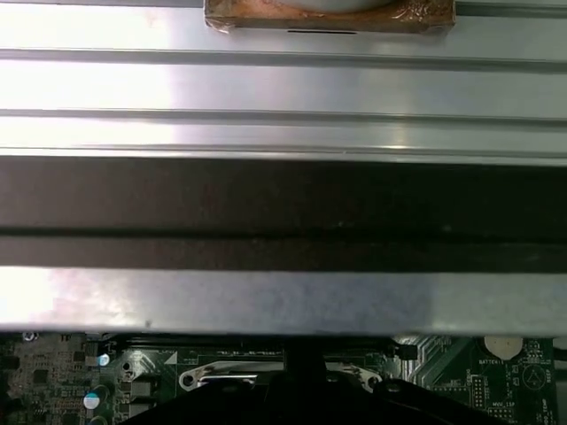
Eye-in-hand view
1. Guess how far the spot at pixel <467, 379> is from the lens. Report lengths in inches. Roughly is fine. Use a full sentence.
The spot at pixel <467, 379> is at a depth of 7 in.
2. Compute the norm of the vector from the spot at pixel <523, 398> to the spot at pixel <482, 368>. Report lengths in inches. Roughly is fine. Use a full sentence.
Taking depth into account, the spot at pixel <523, 398> and the spot at pixel <482, 368> are 1 in apart.
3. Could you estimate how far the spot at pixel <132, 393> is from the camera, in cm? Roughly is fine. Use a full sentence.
From the lens, the spot at pixel <132, 393> is about 17 cm away.
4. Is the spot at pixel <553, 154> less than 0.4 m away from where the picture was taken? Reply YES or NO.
YES.
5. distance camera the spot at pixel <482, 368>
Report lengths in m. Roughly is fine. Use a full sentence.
The camera sees the spot at pixel <482, 368> at a depth of 0.18 m.
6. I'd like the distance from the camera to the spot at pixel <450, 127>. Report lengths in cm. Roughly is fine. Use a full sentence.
Looking through the camera, the spot at pixel <450, 127> is about 23 cm away.
